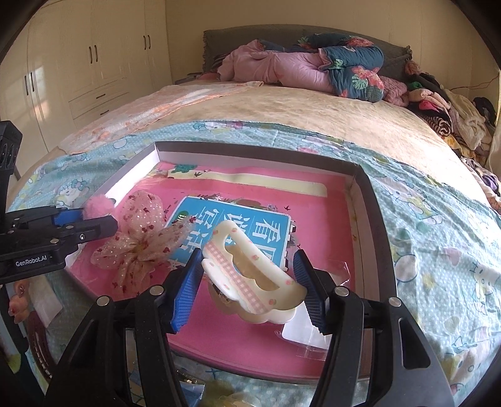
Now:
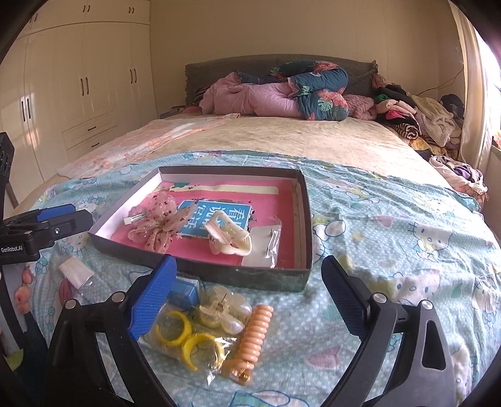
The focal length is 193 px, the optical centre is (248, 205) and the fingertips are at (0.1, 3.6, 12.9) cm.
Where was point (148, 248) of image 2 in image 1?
[116, 291]
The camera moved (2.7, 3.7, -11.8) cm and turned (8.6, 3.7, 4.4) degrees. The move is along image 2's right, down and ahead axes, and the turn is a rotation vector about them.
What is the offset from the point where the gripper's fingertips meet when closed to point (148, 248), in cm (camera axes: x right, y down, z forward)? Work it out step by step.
In image 1: (116, 291)
Lens distortion: too large to triangulate
Estimated depth ≈ 21.1 cm
Right of the camera ≈ -12.4 cm
Down from the camera ≈ 5.3 cm
Offset = (right, down, depth) − fingertips = (-12.4, 5.3, 21.1) − (0.1, 3.6, 12.9) = (-12.5, 1.7, 8.2) cm
Would closing now pinch that exact spot? no
